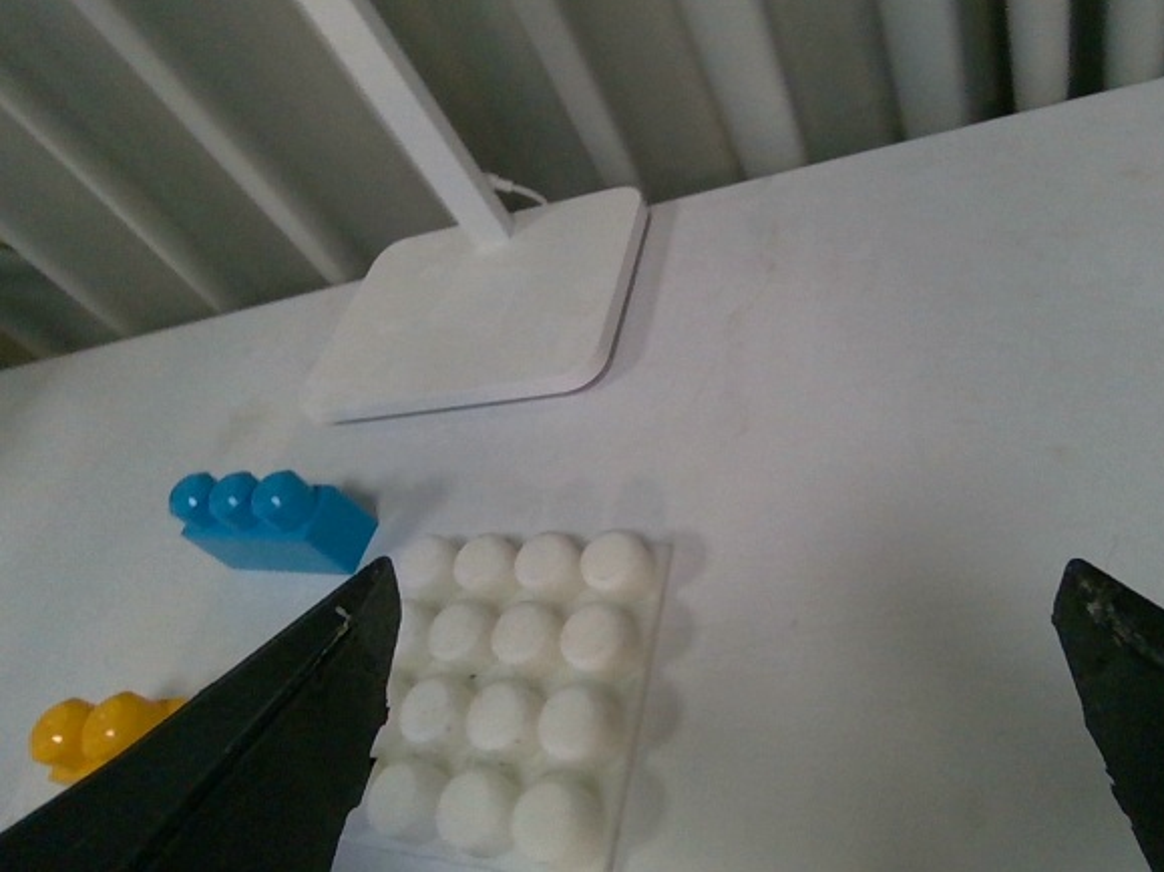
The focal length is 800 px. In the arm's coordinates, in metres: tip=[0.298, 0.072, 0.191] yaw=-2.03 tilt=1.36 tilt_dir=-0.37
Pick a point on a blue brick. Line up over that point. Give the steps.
Blue brick: at (278, 521)
Spot straight below the gripper: below the picture
Gap right in the picture ≈ -0.244 m
Gap up in the picture ≈ 0.171 m
Picture right, in the arm's axes = (cos(yaw), sin(yaw)) = (cos(-2.03), sin(-2.03)) = (-0.443, -0.896)
Picture up, in the arm's axes = (-sin(yaw), cos(yaw)) = (0.896, -0.443)
Move = gap right × picture right + gap up × picture up = -0.244 × (-0.443, -0.896) + 0.171 × (0.896, -0.443) = (0.261, 0.143) m
New position = tip + move = (0.298, 0.072) + (0.261, 0.143) = (0.559, 0.215) m
Distance to move = √(0.261² + 0.143²) = 0.298 m
Lined up already (within 0.02 m)? 0.298 ≥ 0.02, so no
